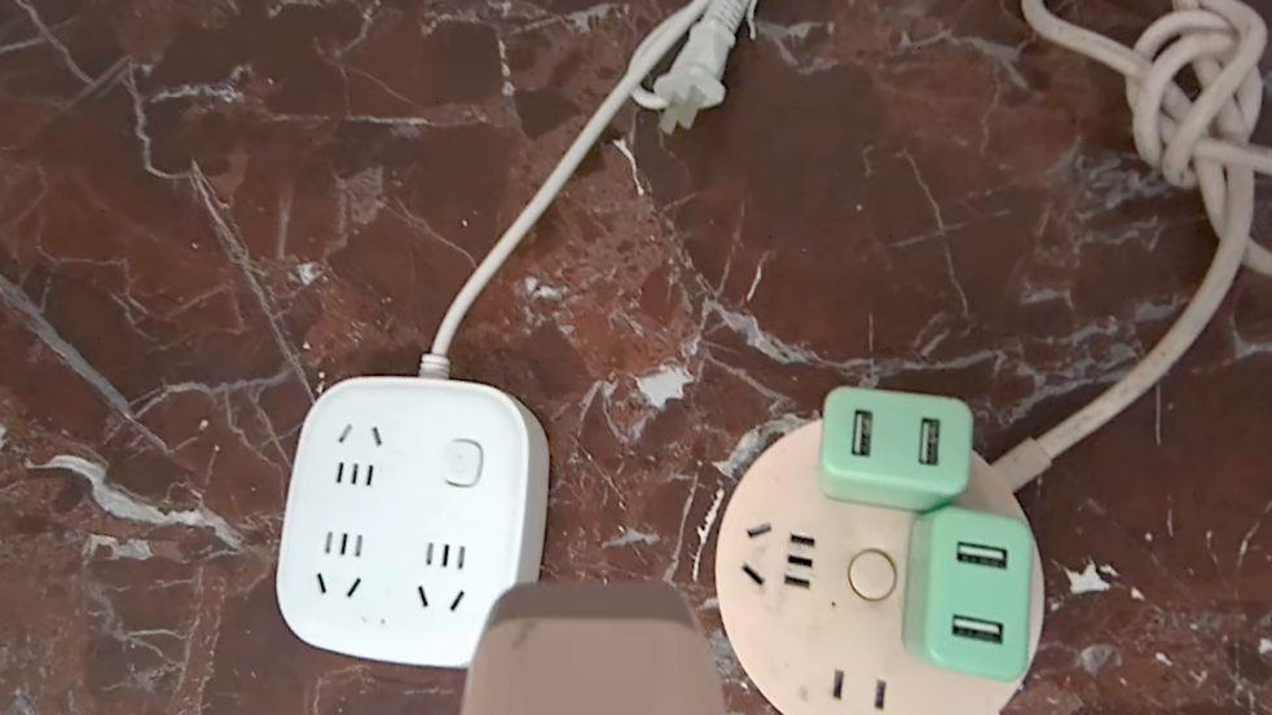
Which item is narrower across in real life, the plug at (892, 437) or the white square power strip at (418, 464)?
=> the plug
State whether the white square power strip lies to the right or left of the plug as seen in the image.
=> left
